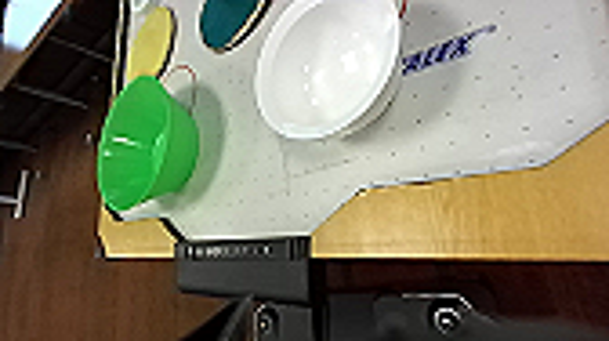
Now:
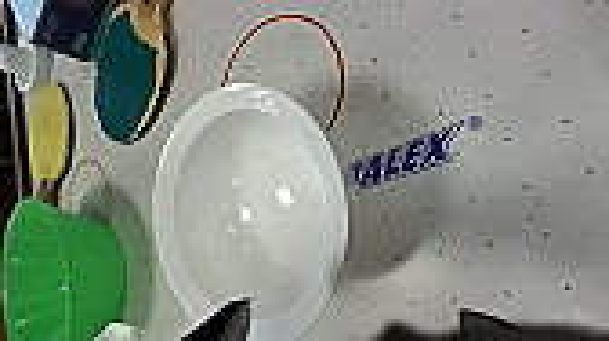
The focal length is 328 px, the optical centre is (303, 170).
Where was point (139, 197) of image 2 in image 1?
[222, 92]
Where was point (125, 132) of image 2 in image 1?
[221, 42]
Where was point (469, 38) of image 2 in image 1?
out of view
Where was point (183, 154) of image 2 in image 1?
[287, 29]
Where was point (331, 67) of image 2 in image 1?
out of view
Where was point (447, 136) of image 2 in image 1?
[470, 38]
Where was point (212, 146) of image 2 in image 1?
[306, 30]
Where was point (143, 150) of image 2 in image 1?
[232, 58]
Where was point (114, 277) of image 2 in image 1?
[191, 146]
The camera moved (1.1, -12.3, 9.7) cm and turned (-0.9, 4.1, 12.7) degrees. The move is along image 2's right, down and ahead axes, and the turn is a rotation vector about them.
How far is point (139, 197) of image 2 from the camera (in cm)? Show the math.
In image 1: (222, 92)
Lens distortion: small
Without the rotation = (222, 92) rotated by (0.9, -4.1, -12.7) degrees = (180, 108)
Disparity in y = 108 - 197 = -89 px
Pixels from centre = 108 - 170 = -62 px
Depth = (focal length * move down - pixels from centre * move ahead) / disparity = (328 * (-12.3) - (-62) * 9.7) / (-89) = (-4034.4 - (-601.4)) / (-89) = -3433 / (-89) = 38.6 cm
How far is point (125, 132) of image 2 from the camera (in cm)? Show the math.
In image 1: (221, 42)
Lens distortion: small
Without the rotation = (221, 42) rotated by (0.9, -4.1, -12.7) degrees = (167, 57)
Disparity in y = 57 - 132 = -75 px
Pixels from centre = 57 - 170 = -113 px
Depth = (focal length * move down - pixels from centre * move ahead) / disparity = (328 * (-12.3) - (-113) * 9.7) / (-75) = (-4034.4 - (-1096.1)) / (-75) = -2938.3 / (-75) = 39.2 cm
